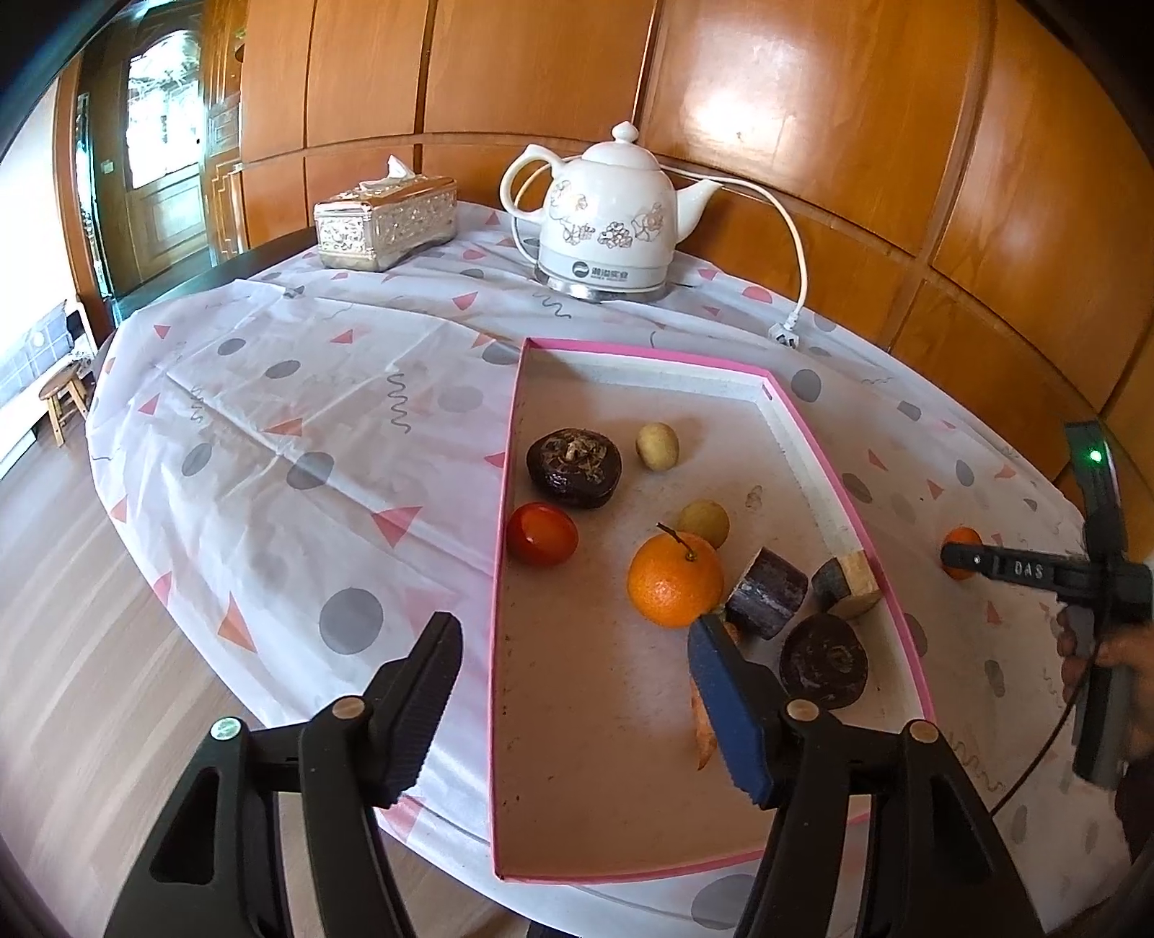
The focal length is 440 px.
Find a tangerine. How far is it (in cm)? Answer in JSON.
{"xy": [675, 581], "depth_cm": 16.7}
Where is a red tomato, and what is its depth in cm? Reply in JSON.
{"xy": [539, 532], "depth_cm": 18.4}
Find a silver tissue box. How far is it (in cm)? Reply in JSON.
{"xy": [370, 226], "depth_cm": 39.5}
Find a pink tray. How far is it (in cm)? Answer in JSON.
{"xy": [598, 793], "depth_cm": 13.5}
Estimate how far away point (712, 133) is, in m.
0.372
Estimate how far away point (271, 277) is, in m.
0.435
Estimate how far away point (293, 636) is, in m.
0.163
